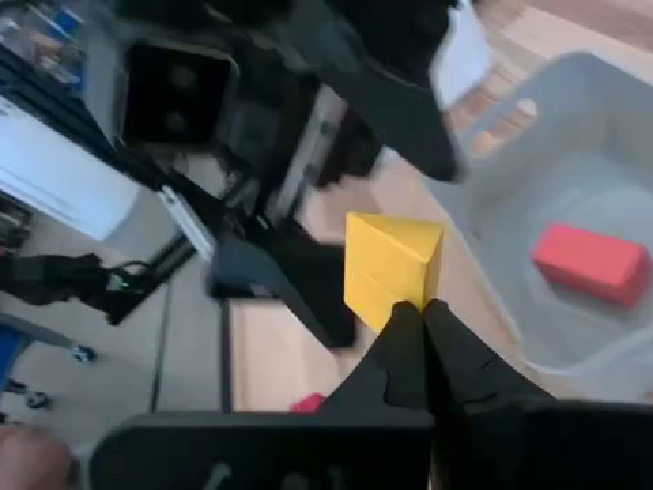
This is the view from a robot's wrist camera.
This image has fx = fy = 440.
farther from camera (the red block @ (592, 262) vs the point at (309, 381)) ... point at (309, 381)
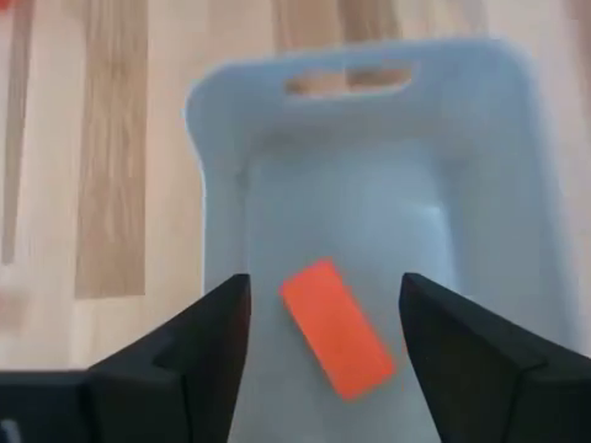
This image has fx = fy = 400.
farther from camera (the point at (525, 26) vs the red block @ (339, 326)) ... point at (525, 26)
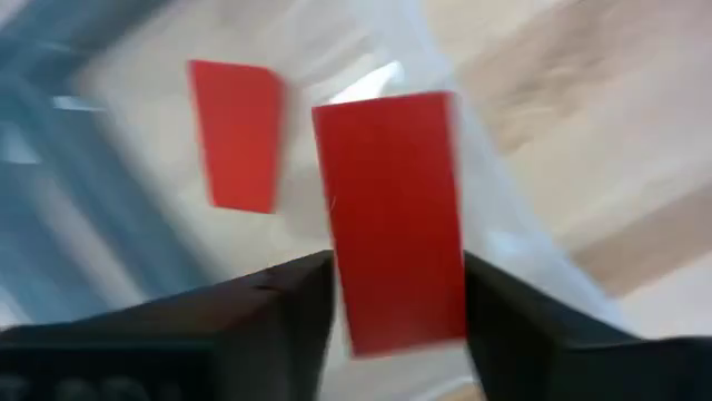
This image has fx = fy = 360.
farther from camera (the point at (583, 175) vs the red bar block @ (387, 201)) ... point at (583, 175)
